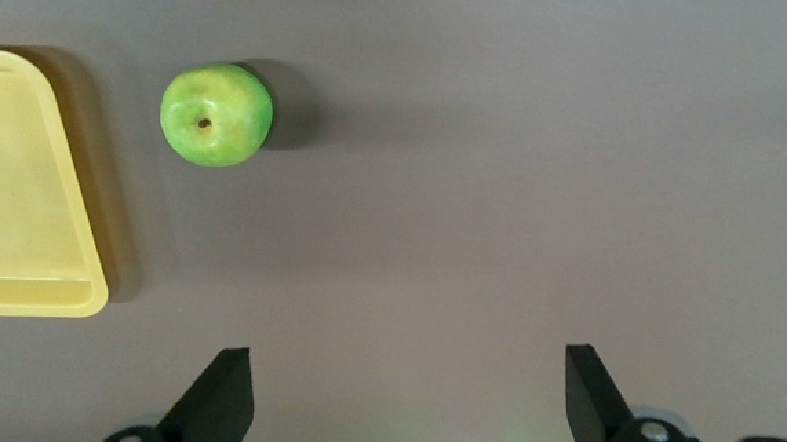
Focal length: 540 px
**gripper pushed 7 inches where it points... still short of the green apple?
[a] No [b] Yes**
[b] Yes

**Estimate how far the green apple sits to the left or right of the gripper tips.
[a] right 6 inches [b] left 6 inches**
[b] left 6 inches

